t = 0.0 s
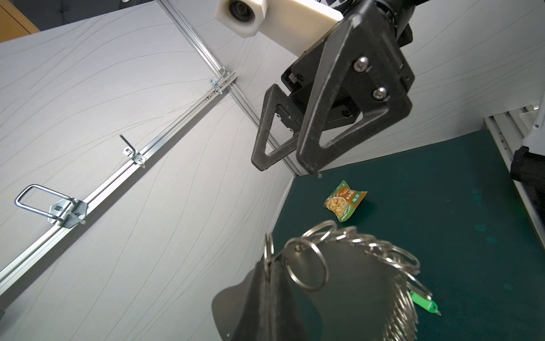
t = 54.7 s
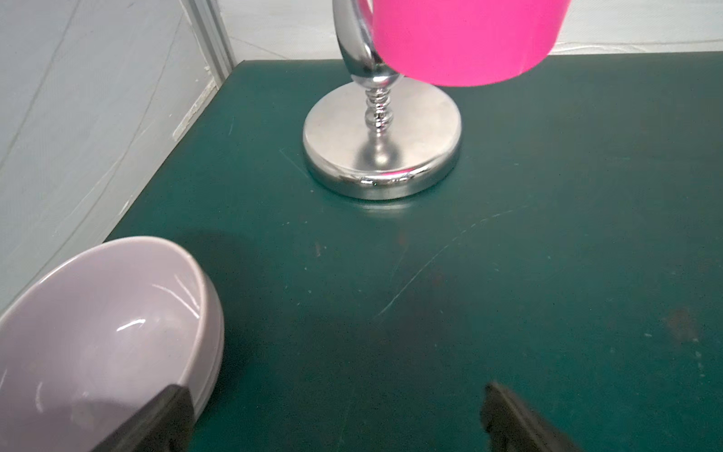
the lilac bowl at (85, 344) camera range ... 16 cm
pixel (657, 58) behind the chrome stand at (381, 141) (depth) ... 8 cm
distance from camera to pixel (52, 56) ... 25 cm
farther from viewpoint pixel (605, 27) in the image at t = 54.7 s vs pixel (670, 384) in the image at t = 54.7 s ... Pixel (605, 27) in the image at t = 54.7 s
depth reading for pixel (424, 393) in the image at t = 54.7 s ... 17 cm
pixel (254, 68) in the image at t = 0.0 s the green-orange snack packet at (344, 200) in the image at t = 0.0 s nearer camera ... The green-orange snack packet at (344, 200) in the image at t = 0.0 s
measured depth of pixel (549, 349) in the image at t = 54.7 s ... 18 cm
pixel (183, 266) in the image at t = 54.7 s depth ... 16 cm
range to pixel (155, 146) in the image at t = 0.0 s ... 58 cm
